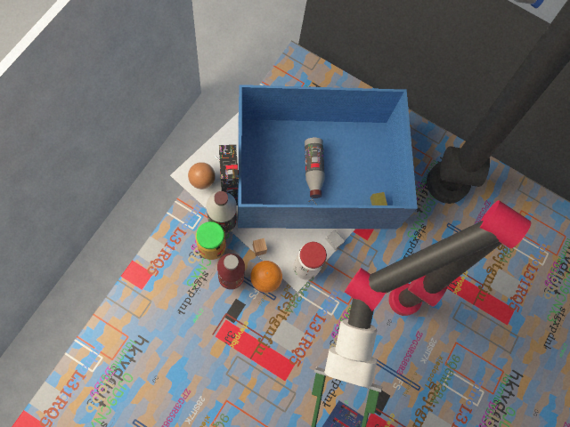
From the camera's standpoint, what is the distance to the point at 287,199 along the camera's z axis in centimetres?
145.3

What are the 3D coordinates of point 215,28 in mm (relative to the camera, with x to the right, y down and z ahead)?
(-284, -752, 2352)

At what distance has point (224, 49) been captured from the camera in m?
2.328

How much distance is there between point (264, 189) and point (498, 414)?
768 mm

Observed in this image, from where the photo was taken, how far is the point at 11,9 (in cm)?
229.7

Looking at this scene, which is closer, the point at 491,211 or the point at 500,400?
the point at 491,211

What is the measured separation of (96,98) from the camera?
1.533m

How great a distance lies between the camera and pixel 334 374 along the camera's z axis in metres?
1.089

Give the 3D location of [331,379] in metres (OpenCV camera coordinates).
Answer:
(0.108, 0.384, 1.338)

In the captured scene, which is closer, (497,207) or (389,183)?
(497,207)

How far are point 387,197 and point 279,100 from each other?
371 mm

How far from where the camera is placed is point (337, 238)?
1.415 m

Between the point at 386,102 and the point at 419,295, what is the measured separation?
1.635 ft

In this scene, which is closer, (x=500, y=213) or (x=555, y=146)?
(x=500, y=213)

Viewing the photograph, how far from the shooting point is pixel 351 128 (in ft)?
5.015

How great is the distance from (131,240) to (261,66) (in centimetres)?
86.3

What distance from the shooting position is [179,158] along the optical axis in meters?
2.171
